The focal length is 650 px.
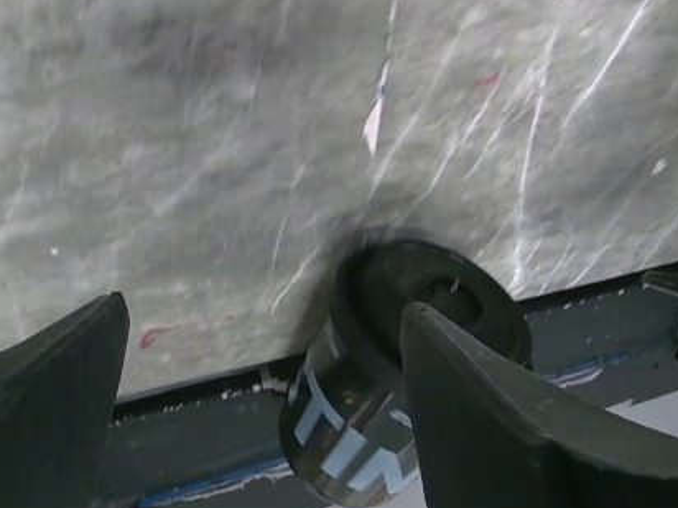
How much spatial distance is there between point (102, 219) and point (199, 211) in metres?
0.036

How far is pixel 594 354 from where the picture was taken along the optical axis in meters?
0.426

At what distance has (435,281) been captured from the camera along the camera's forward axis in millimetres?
264

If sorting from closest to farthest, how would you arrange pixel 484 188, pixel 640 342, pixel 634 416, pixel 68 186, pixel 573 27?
pixel 68 186 → pixel 573 27 → pixel 484 188 → pixel 640 342 → pixel 634 416

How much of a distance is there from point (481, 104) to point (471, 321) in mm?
89

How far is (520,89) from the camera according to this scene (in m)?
0.273

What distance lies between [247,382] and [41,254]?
121 mm

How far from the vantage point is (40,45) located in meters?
0.181

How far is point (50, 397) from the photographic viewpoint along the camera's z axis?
10.0 cm

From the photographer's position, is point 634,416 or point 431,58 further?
point 634,416

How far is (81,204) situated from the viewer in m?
0.216

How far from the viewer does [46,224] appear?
214mm

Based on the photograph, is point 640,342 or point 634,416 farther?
point 634,416

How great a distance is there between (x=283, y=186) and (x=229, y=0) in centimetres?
7.5

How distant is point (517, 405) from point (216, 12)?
0.160m

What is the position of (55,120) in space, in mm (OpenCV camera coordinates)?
(-90, -42, 196)

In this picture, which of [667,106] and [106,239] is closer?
[106,239]

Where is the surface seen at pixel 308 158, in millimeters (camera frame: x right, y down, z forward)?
(-12, -37, 247)

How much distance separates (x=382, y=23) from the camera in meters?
0.227

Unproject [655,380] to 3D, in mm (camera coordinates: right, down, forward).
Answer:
(227, 91, 483)

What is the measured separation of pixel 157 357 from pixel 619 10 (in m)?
0.242

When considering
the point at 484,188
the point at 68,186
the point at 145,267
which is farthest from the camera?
the point at 484,188

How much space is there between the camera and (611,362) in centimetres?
43.7
